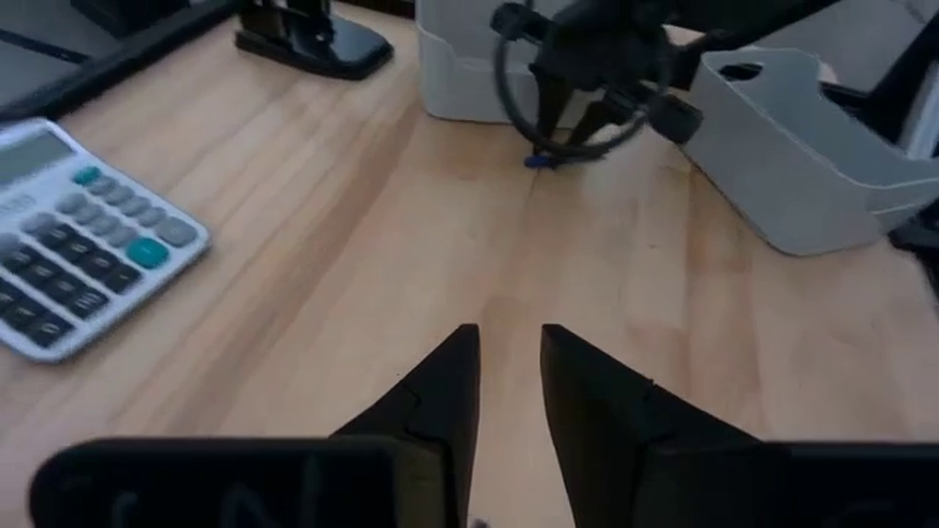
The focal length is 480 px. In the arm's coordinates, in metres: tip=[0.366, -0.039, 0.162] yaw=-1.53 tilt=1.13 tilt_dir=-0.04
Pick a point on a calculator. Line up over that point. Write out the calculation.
Calculator: pixel (99, 241)
Spot straight below the gripper: below the image
Gap right in the image ≈ -0.227 m
Gap up in the image ≈ 0.157 m
Image right, in the arm's axes = (cos(yaw), sin(yaw)) = (cos(-1.53), sin(-1.53)) = (0.041, -0.999)
Image up, in the arm's axes = (-sin(yaw), cos(yaw)) = (0.999, 0.041)
Move = gap right · image right + gap up · image up = -0.227 · (0.041, -0.999) + 0.157 · (0.999, 0.041) = (0.148, 0.233) m
New position = tip + move = (0.366, -0.039) + (0.148, 0.233) = (0.514, 0.194) m
Distance to move = √(0.148² + 0.233²) = 0.276 m
Already lined up (within 0.02 m)? 0.276 ≥ 0.02, so no
